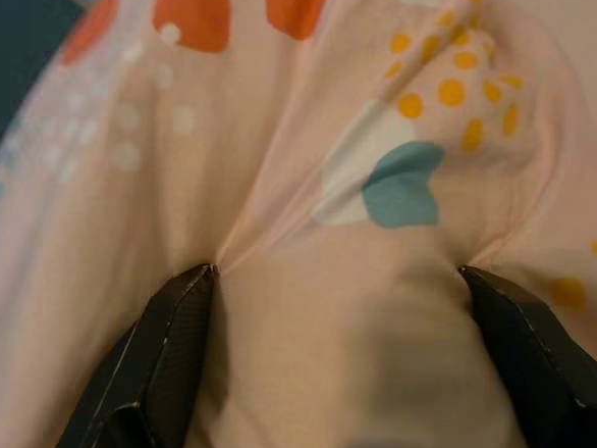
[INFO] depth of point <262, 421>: 0.083 m
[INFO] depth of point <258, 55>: 0.106 m
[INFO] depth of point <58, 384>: 0.079 m
